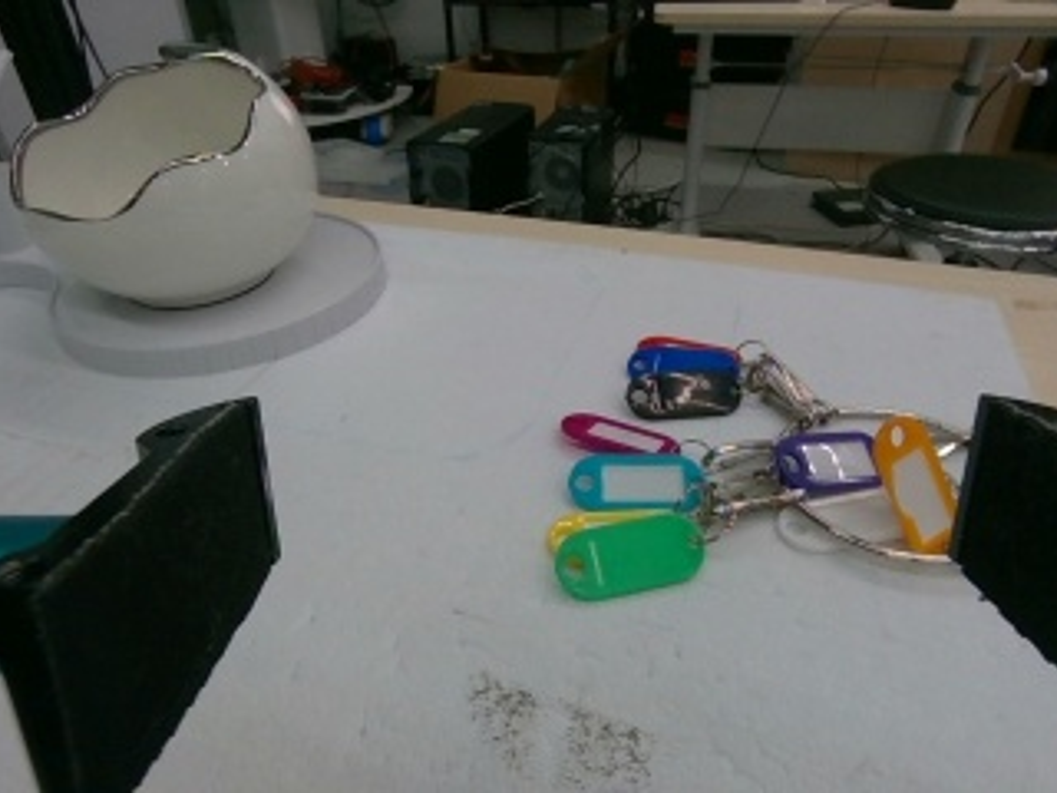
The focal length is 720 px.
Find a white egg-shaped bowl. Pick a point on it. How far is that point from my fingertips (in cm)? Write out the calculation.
Where the fingertips would meet: at (591, 437), depth ≈ 11.2 cm
White egg-shaped bowl: at (163, 183), depth ≈ 28.8 cm
Forward = object depth - fingertip depth = 28.8 - 11.2 = 17.6 cm
Right of the fingertips ≈ -15.9 cm
Down from the fingertips ≈ -9.2 cm
Straight-line distance = √(forward² + right² + down²) = √(17.6² + (-15.9)² + (-9.2)²) = 25.4 cm
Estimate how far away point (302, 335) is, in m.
0.336
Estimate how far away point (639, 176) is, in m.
2.305
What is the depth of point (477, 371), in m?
0.320
